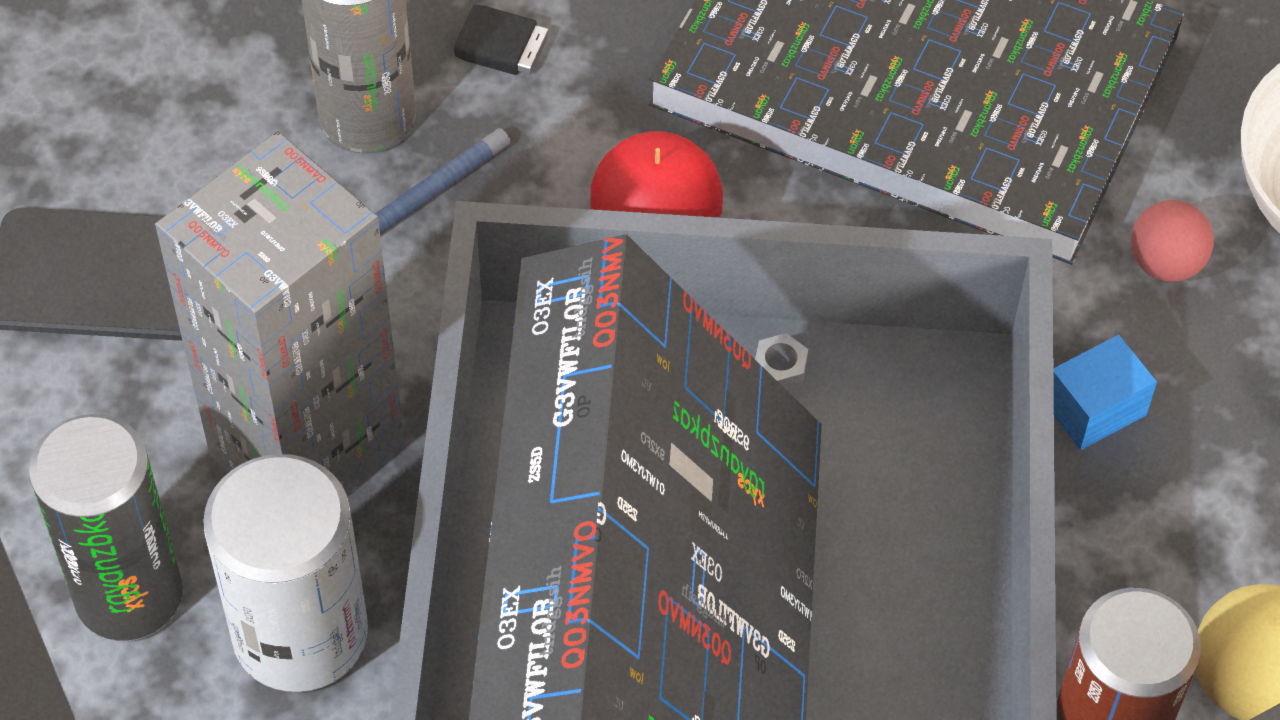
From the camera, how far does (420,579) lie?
130.9 centimetres

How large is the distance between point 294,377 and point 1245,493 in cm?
48.5

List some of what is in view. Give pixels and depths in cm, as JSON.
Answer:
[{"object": "pen", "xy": [442, 179], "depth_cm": 150.9}, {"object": "plug", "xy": [500, 40], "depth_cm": 155.7}]

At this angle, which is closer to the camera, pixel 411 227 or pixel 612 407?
pixel 612 407

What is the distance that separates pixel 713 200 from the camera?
57.44 inches

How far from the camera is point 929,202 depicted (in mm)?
1510

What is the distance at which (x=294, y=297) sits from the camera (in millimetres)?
1248

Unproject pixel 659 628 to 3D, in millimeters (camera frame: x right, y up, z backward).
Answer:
(8, -115, -1206)

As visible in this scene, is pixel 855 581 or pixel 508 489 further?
pixel 855 581

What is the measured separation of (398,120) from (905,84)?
275 millimetres

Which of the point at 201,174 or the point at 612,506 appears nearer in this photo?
the point at 612,506

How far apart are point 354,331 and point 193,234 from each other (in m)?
0.10

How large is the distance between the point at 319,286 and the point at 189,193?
0.920 feet

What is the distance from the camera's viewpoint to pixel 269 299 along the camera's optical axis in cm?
123.4

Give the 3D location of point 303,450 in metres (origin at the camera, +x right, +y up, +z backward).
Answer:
(-0.161, -0.043, -1.349)

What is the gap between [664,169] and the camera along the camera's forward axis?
144.8 centimetres

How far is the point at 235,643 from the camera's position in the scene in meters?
1.34

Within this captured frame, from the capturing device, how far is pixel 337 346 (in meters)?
1.31
